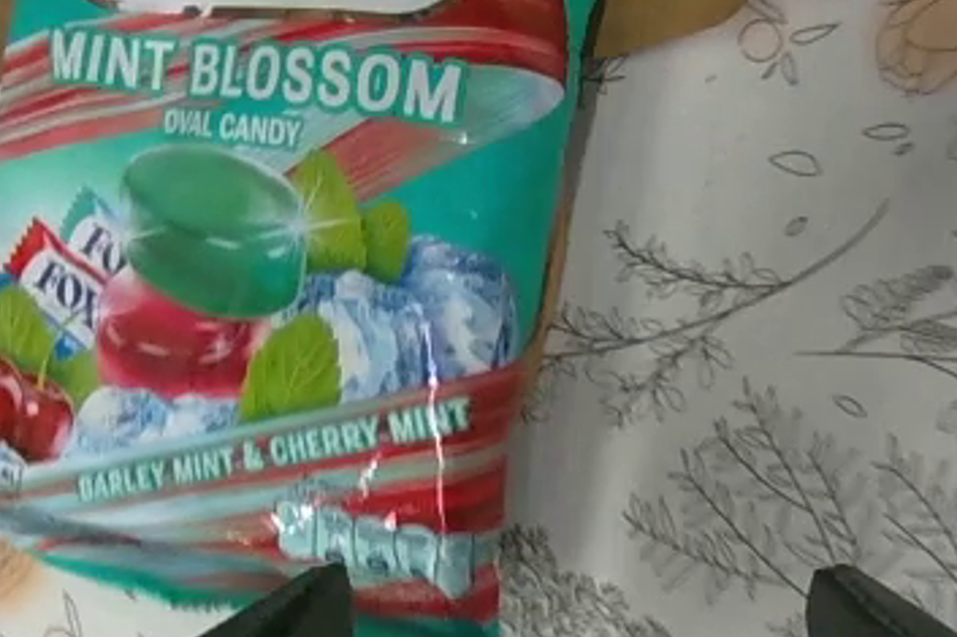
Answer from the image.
Would a gripper nudging the bag at (294, 60) straight to the image's closest side edge push it left or right?
Answer:
left
Imagine arms parked at each side of the frame. Which arm, left or right, would need to stretch more to reach the bag at (294, 60)?
Answer:
right
